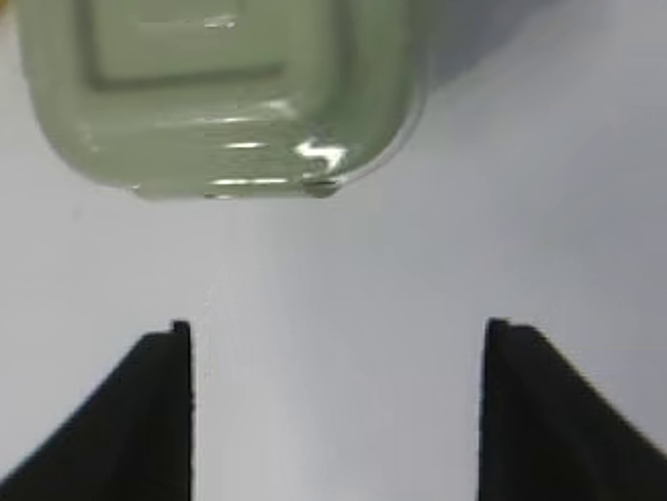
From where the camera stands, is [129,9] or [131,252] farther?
[131,252]

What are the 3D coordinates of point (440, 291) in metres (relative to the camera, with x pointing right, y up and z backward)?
(0.029, -0.011, -0.270)

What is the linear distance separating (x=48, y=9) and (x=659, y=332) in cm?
16.4

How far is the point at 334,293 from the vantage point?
28.5cm

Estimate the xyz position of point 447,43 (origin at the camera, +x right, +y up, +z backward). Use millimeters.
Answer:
(29, 54, -257)

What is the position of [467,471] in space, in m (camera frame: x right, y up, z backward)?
(0.036, -0.060, -0.277)

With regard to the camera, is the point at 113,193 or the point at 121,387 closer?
the point at 121,387

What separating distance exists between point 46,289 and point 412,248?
0.132 metres

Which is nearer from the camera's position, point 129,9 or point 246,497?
point 129,9

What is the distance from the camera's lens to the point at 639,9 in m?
0.234

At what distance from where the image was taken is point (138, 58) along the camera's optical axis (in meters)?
0.225

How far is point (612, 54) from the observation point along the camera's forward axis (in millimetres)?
239

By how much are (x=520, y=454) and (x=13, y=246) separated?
26.8 cm

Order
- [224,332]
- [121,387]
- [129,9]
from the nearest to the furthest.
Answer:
1. [121,387]
2. [129,9]
3. [224,332]

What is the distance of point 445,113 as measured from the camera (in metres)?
0.260

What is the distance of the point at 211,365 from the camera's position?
309 mm

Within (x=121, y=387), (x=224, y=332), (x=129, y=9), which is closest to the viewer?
(x=121, y=387)

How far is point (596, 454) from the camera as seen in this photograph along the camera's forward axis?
89mm

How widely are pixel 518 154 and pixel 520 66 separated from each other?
0.073ft

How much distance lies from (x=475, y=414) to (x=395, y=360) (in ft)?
0.085

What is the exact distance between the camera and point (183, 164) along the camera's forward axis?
23.1cm

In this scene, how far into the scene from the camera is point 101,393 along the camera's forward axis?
3.96 inches

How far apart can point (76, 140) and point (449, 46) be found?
0.317 ft
